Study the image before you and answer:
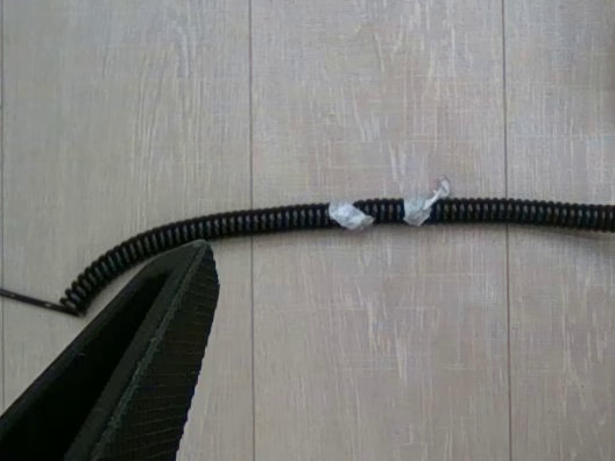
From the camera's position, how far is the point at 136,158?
26.60 inches

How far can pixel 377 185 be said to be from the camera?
63.6 centimetres

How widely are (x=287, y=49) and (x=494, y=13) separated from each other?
17.6 centimetres

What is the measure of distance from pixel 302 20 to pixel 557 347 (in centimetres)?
34.7

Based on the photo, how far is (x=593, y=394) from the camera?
1.907ft

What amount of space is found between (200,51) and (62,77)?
11.9 centimetres

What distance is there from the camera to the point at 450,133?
63.0 centimetres

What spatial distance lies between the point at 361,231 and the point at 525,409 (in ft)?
0.656

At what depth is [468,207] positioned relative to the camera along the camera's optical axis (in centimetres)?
60.4

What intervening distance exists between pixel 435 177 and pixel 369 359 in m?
0.160

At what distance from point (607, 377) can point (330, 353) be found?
0.229 meters

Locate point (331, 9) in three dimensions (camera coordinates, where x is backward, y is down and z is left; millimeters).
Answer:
(-660, -184, -23)

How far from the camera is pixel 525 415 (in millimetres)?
589

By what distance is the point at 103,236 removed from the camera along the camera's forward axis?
2.208ft

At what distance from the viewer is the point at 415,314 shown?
2.021ft

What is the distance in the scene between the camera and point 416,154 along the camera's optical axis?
633 millimetres

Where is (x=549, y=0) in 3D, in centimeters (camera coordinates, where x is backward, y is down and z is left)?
(-62.7, -19.3, -20.3)

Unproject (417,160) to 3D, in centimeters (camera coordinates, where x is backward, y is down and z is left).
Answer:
(-63.3, -5.8, -9.3)
